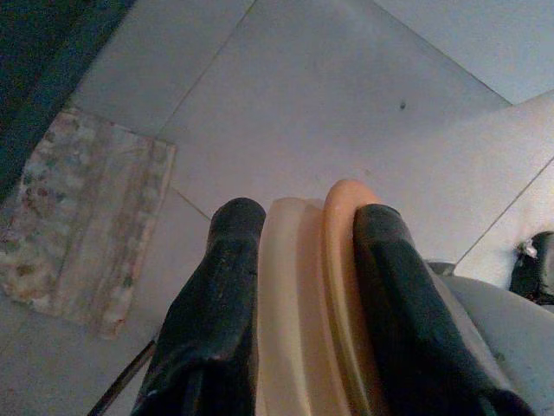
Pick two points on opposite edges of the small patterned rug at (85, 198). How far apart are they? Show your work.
True size ≈ 42.4 cm
Endpoints: (44, 313), (113, 123)
Size in pixels = sqrt((113 - 44)^2 + (313 - 123)^2) = 202 px
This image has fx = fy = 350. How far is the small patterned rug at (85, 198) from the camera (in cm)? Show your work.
Distance from the camera = focal length * true size / size in pixels = 350 * 42.4 / 202 = 73.5 cm
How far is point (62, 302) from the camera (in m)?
0.728
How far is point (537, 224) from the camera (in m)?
0.595
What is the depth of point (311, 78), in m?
0.643
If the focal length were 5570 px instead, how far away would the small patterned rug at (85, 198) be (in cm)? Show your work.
Distance from the camera = focal length * true size / size in pixels = 5570 * 42.4 / 202 = 1169.1 cm
